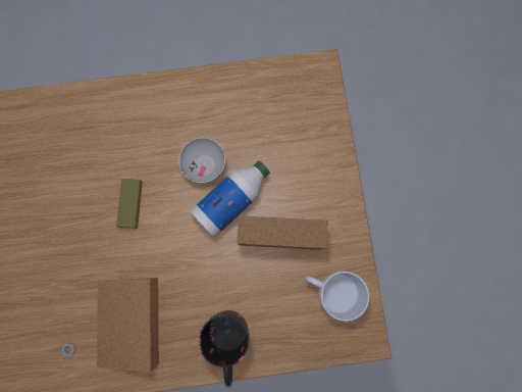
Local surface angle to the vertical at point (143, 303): 63 deg
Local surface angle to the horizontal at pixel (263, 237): 0 deg
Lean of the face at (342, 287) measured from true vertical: 90 deg
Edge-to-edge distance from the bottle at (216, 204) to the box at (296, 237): 0.006 meters
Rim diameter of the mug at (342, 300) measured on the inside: 0.073 meters
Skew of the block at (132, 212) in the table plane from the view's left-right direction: 87 deg
